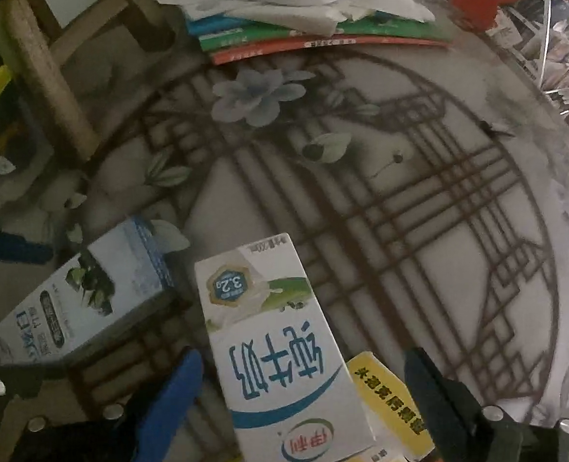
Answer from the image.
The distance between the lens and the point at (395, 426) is 5 inches.
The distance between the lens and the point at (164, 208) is 8 inches.
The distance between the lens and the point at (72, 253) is 7 inches.
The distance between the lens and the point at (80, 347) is 5 inches.
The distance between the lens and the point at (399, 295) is 7 inches.
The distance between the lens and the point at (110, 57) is 10 inches.
